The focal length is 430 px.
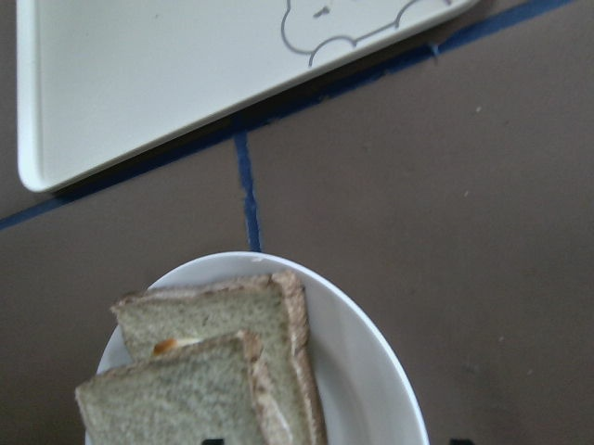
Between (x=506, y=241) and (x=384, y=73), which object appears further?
(x=384, y=73)

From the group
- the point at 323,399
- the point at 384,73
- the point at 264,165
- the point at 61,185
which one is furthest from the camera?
the point at 61,185

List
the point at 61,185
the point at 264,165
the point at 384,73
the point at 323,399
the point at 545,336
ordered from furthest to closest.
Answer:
the point at 61,185 → the point at 264,165 → the point at 384,73 → the point at 323,399 → the point at 545,336

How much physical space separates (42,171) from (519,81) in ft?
1.183

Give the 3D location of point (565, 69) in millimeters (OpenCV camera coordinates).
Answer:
(132, -74, 210)

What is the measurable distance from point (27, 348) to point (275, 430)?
256 mm

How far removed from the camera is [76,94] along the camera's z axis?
365mm

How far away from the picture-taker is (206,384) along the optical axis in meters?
0.183

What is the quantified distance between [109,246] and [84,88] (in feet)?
0.466

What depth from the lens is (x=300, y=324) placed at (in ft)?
0.680

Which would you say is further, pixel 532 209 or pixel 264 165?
pixel 264 165

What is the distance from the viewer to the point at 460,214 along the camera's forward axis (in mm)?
220

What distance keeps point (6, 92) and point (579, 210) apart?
483 mm

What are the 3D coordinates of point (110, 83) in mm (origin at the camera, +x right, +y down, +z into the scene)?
(-152, -111, 348)

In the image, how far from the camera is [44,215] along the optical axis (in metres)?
0.360

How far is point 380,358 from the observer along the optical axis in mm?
195

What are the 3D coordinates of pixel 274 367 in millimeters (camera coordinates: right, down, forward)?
(-12, 71, 207)

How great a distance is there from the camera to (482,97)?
0.225 metres

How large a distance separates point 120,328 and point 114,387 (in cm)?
4.0

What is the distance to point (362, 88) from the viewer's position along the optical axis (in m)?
0.254

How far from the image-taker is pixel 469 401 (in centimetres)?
20.6

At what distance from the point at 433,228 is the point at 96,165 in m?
0.245
